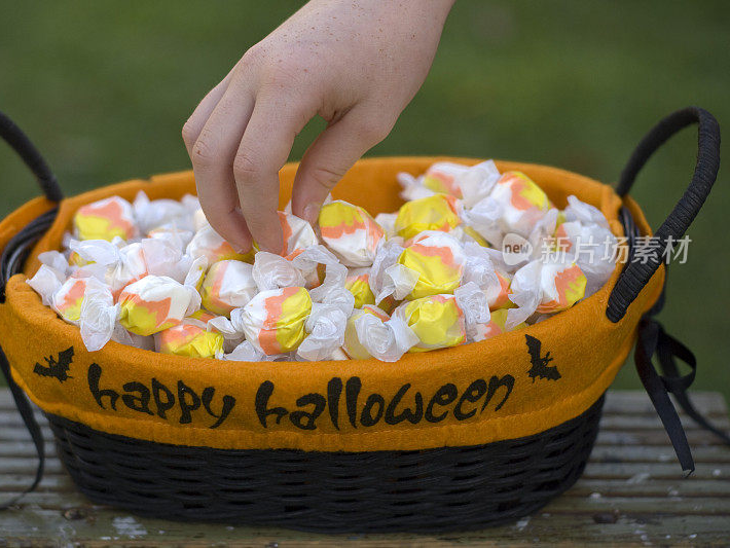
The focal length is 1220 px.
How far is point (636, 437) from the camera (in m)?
0.620
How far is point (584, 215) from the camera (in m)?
0.592
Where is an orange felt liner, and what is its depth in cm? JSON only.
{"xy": [323, 389], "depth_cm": 48.4}
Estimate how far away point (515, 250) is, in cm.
58.6
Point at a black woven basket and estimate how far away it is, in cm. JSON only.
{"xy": [331, 479], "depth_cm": 51.9}
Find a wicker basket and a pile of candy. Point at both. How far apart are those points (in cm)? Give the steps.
Wicker basket: at (278, 457), depth ≈ 51.1 cm
Pile of candy: at (328, 271), depth ≈ 54.2 cm
Difference in the image plane ≈ 8.0 cm
Depth difference = 54.2 - 51.1 = 3.1 cm
Distance = sqrt(difference in the image plane^2 + depth difference^2) = sqrt(8.0^2 + 3.1^2) = 8.6 cm
